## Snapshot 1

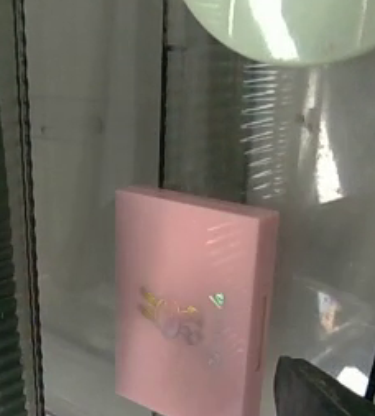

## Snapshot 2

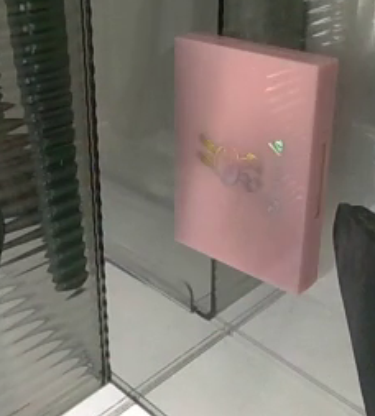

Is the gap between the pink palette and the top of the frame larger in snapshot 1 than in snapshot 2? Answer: yes
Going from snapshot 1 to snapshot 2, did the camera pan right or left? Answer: left
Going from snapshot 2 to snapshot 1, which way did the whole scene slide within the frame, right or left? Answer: left
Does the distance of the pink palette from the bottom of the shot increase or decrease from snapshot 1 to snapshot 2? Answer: increase
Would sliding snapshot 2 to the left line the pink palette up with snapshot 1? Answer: yes
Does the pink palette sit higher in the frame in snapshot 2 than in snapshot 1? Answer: yes
